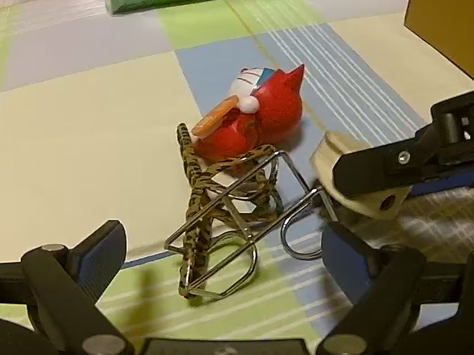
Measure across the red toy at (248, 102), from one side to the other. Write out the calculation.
Actual span ~ 4.5 cm
Edge pixels: (241, 71), (258, 145)
Span in pixels = sqrt((258 - 241)**2 + (145 - 71)**2) = 76 px
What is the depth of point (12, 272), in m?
0.089
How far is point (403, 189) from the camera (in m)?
0.174
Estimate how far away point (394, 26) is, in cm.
37.5
